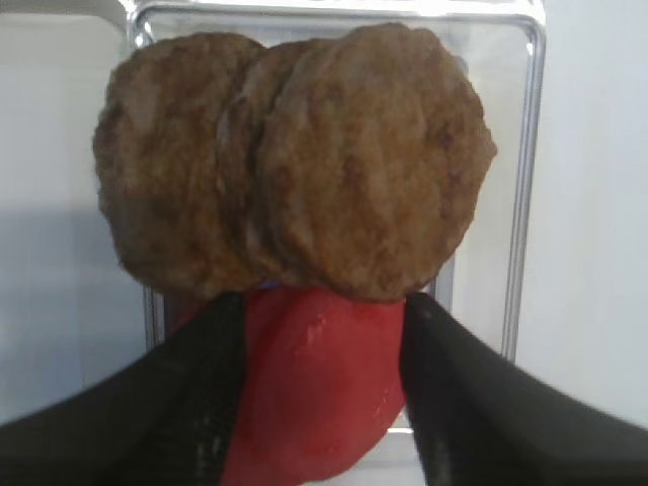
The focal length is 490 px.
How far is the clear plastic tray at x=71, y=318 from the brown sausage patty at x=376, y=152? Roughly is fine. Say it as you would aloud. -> Fifteen centimetres
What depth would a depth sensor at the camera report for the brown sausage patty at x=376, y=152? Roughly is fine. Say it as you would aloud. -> Fifteen centimetres
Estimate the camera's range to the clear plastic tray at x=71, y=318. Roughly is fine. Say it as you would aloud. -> Twenty-one centimetres
